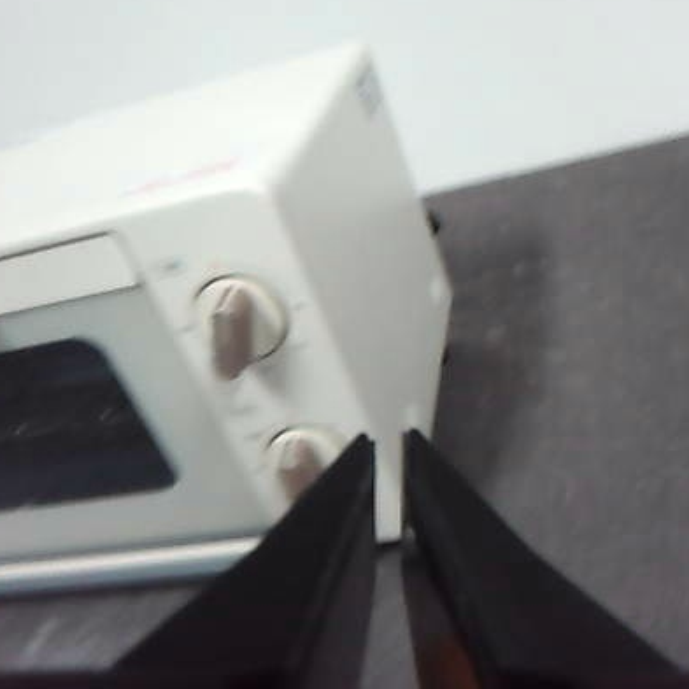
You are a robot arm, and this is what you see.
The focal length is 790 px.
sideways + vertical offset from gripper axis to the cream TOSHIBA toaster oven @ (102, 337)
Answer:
11.5 centimetres left; 7.1 centimetres down
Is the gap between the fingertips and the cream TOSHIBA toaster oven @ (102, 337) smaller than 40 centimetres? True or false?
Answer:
true
